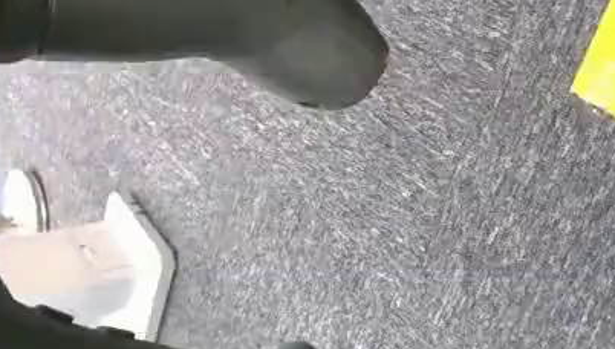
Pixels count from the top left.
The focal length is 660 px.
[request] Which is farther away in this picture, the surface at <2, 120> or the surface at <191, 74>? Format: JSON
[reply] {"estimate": "surface at <2, 120>"}
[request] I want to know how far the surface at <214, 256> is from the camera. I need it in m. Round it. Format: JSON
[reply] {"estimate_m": 1.2}
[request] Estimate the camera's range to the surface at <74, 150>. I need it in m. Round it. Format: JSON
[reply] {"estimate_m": 1.6}
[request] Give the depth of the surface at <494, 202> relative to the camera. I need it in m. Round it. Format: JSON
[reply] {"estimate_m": 0.7}
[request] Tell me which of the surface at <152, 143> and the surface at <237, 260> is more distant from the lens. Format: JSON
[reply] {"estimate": "surface at <152, 143>"}
